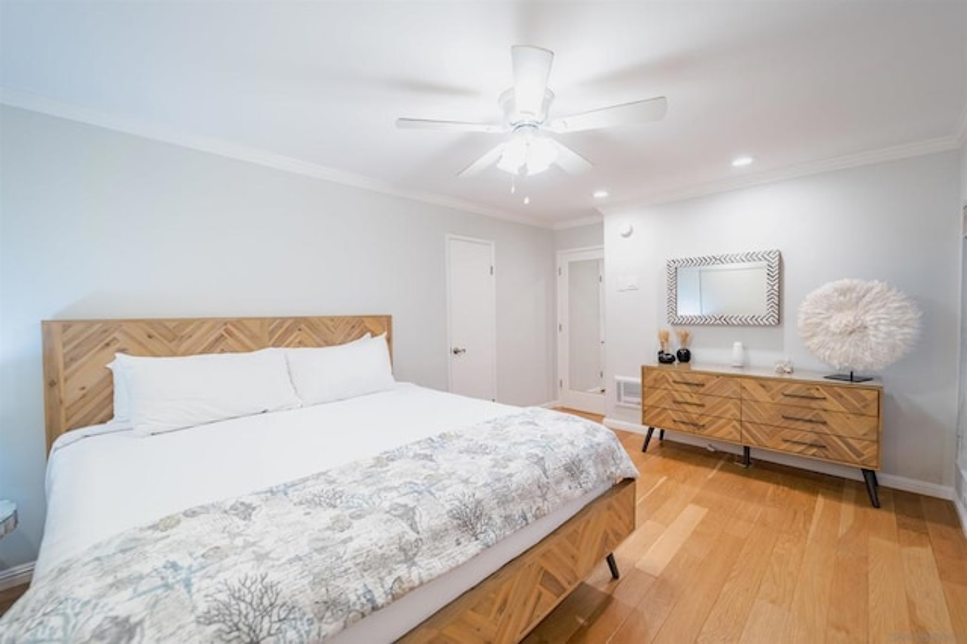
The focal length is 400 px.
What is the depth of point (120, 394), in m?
2.131
